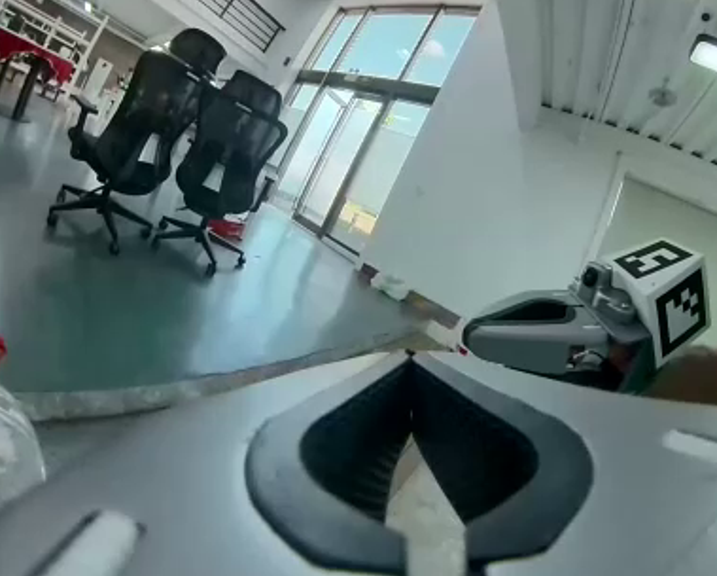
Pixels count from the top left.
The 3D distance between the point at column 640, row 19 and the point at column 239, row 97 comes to two hundred forty-seven centimetres.
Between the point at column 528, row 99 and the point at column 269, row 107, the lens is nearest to the point at column 269, row 107.
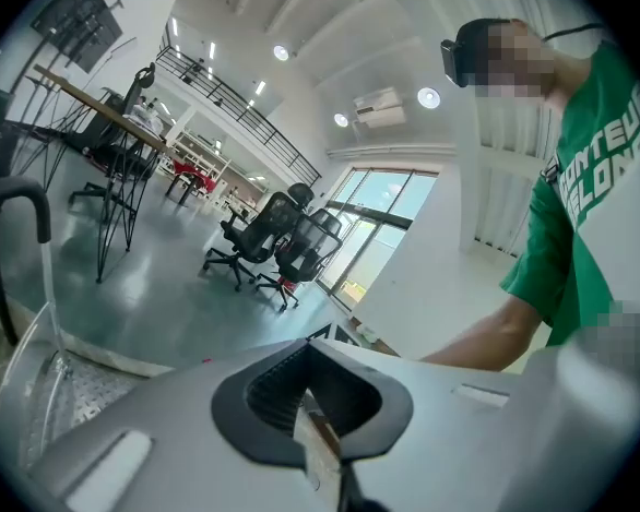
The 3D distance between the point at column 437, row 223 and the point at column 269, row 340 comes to three hundred seventy-two centimetres.
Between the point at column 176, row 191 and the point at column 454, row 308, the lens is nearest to the point at column 454, row 308.
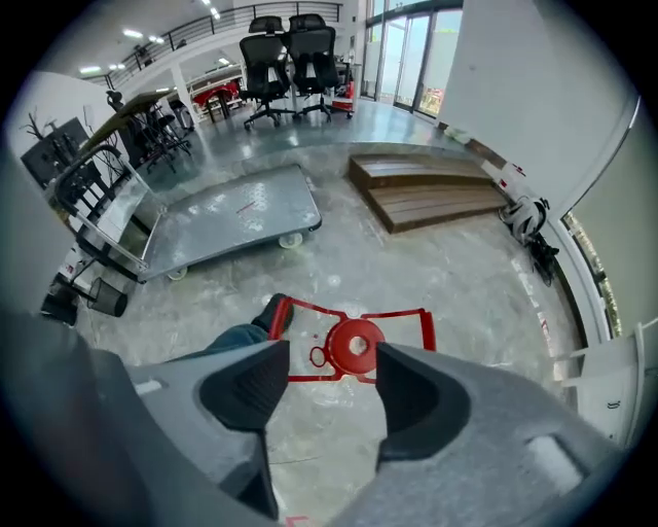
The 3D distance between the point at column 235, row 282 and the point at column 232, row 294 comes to seven centimetres.
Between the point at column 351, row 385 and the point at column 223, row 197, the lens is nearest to the point at column 351, row 385.
